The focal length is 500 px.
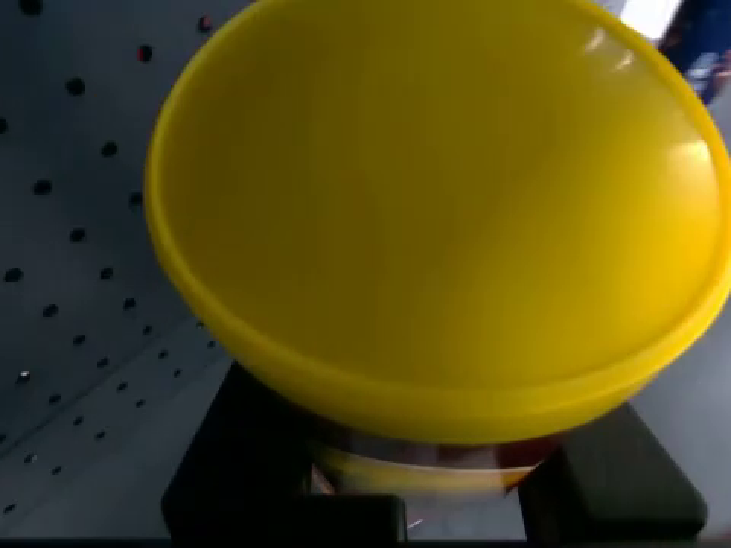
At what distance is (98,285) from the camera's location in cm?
22.9

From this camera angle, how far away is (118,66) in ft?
0.607

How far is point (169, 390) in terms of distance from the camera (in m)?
0.294

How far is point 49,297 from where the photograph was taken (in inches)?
8.43

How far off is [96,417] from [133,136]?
0.153 meters

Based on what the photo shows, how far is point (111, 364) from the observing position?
25.8 centimetres

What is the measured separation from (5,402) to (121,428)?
67 mm

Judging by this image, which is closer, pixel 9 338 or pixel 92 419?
pixel 9 338

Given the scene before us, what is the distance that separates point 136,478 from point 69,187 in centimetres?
16.4

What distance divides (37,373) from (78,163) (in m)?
0.103

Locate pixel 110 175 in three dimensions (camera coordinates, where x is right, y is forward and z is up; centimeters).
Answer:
(-10.4, 20.6, 4.0)

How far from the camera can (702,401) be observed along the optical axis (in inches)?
11.35

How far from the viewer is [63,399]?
246 millimetres

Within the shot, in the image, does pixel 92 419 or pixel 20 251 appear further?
pixel 92 419

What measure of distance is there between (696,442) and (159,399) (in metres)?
0.303

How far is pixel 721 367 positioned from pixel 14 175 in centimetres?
37.4

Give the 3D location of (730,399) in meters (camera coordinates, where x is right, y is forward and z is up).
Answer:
(0.212, 0.289, -0.073)

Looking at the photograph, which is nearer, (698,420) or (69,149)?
(69,149)

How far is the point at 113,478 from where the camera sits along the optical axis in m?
0.271

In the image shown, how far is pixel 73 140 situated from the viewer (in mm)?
188

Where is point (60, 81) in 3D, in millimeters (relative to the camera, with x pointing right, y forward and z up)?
(-105, 174, 67)
